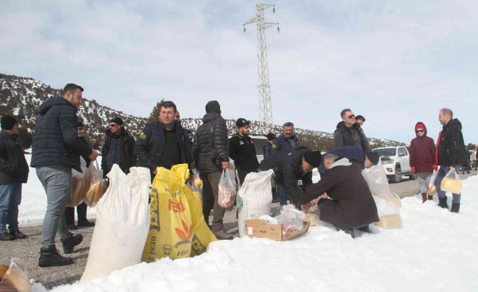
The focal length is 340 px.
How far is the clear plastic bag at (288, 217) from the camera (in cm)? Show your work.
Edges: (280, 211), (303, 226)
Physical span ≈ 30.2 cm
Span in pixels = √((303 - 280)² + (226 - 211)²) = 27 px
Depth = focal length × physical span / span in pixels = 340 × 30.2 / 27 = 380.3 cm
